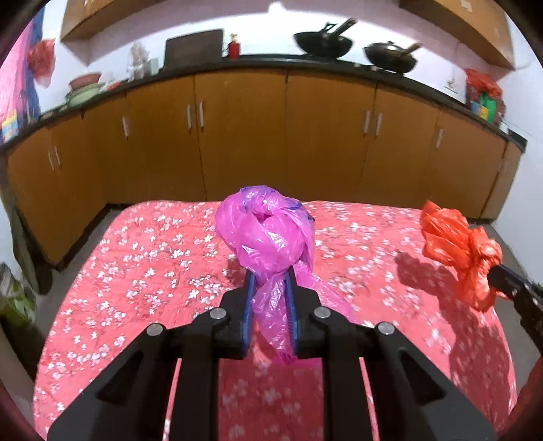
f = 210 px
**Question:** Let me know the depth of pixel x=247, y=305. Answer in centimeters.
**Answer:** 8.3 centimeters

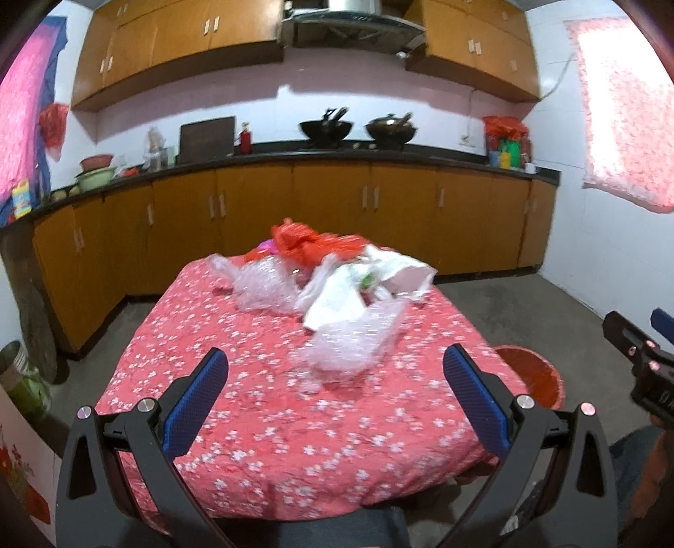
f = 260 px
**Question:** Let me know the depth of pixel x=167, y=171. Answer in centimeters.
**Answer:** 101.6 centimeters

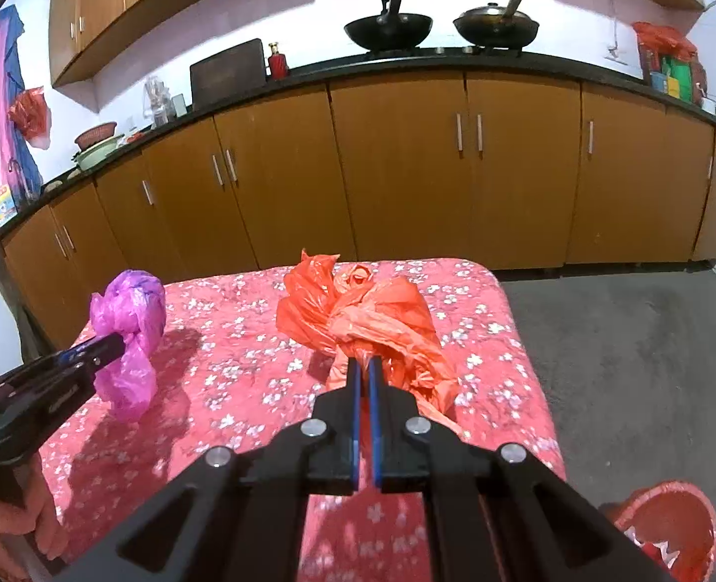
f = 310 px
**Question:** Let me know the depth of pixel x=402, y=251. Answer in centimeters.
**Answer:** 100.4 centimeters

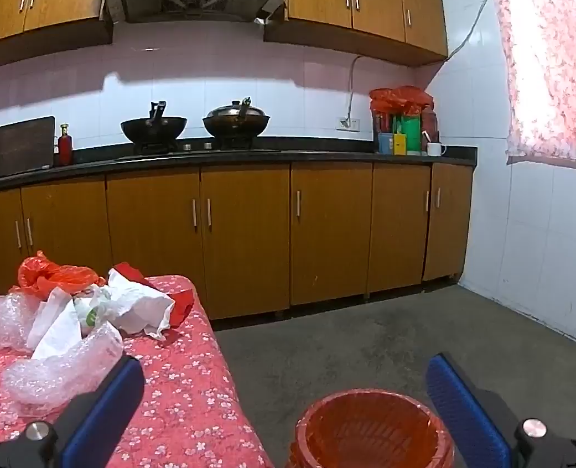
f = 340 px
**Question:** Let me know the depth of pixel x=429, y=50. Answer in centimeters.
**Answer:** 177.9 centimeters

